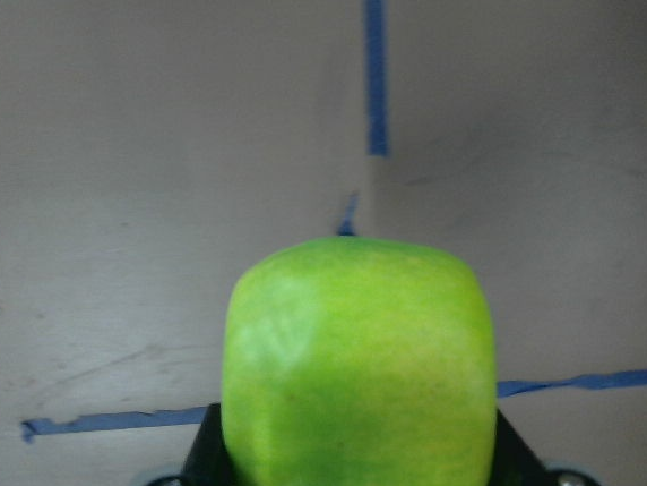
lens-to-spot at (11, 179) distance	264 mm
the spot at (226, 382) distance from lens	124 mm
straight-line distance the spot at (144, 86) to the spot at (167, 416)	179 mm
